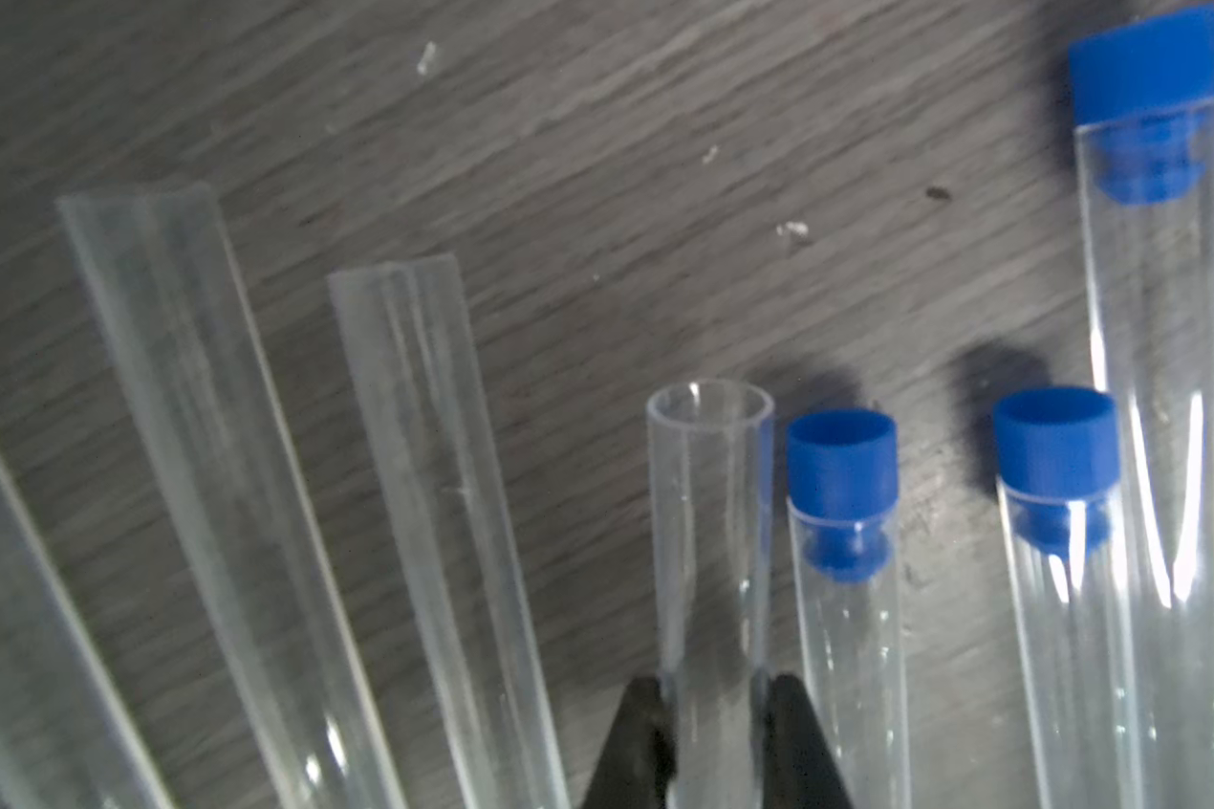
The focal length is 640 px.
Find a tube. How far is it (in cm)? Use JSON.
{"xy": [160, 272], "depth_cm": 8.8}
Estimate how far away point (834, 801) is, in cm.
6.8
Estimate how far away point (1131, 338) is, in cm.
9.4
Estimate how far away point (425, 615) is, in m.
0.101
